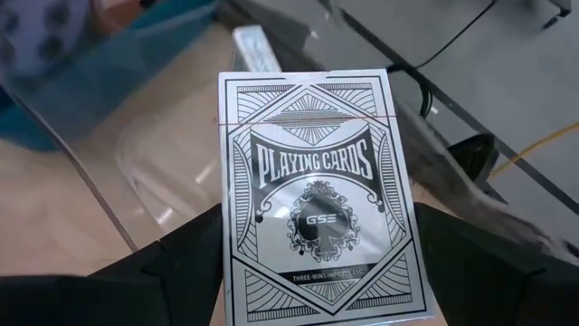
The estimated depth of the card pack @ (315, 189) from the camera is 10.1 cm.
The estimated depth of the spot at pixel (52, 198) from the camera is 18.4 cm.
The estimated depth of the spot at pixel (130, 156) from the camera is 20.5 cm.
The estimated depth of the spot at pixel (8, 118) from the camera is 16.5 cm.
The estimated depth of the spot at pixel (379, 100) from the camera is 11.6 cm.
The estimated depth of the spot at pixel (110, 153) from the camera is 20.2 cm.
